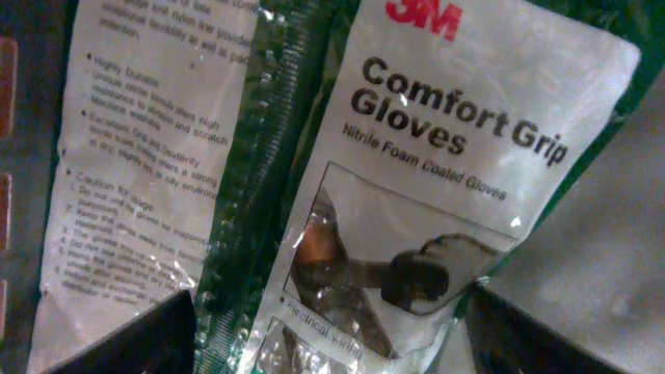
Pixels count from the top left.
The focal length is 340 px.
The point at (607, 325) is how far from the camera?
(A) 3.5 in
(B) 6.0 in
Answer: A
The point at (632, 202) is how far from the camera?
(A) 2.0 in
(B) 4.7 in
(C) 3.1 in
Answer: C
distance from camera to the point at (85, 251)?
(A) 2.1 in
(B) 1.1 in
(C) 3.9 in
(D) 7.3 in
Answer: C
What's the distance to the point at (395, 323) from the camera position?
(A) 3.3 in
(B) 4.9 in
Answer: A
Measure the straight-line distance from the point at (395, 323) to the point at (468, 76).
(A) 3.7 in
(B) 2.4 in
(C) 5.7 in
Answer: B
how far away is the point at (237, 232) from the camera in this shot
(A) 0.9 in
(B) 3.3 in
(C) 1.8 in
Answer: B
distance camera the point at (185, 277)
(A) 7.1 in
(B) 3.7 in
(C) 2.0 in
(D) 1.0 in
Answer: B
